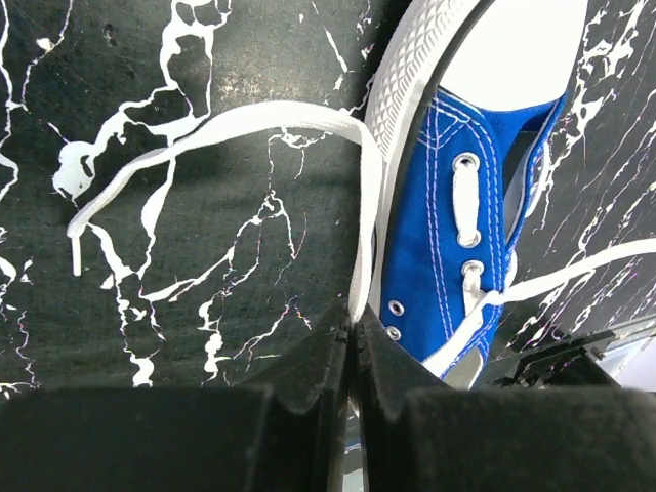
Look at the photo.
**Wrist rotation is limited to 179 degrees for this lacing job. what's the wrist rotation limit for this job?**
The wrist rotation limit is 179 degrees.

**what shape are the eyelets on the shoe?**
The eyelets are round.

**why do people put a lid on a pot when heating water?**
A lid keeps the heat in, so the water boils sooner.

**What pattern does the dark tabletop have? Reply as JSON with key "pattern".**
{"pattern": "marble-like veins"}

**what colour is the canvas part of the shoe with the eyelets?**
The canvas part with the eyelets is blue.

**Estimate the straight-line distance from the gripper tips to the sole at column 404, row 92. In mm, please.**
76 mm

